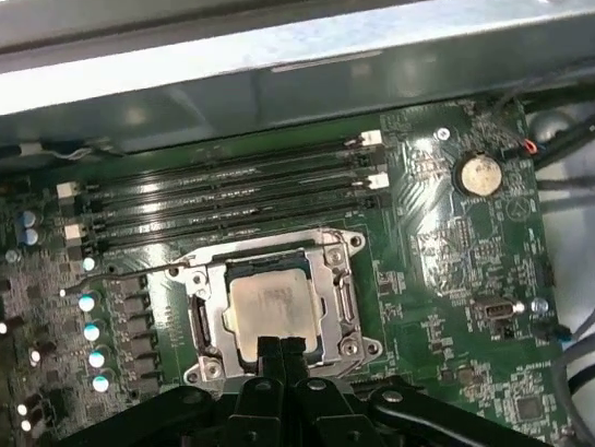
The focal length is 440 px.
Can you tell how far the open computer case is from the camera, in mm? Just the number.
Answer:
73
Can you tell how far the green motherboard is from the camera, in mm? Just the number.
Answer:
220
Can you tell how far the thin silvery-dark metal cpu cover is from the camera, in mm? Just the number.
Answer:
214
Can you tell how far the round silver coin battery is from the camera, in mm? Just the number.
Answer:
213
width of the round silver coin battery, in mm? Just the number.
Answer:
23
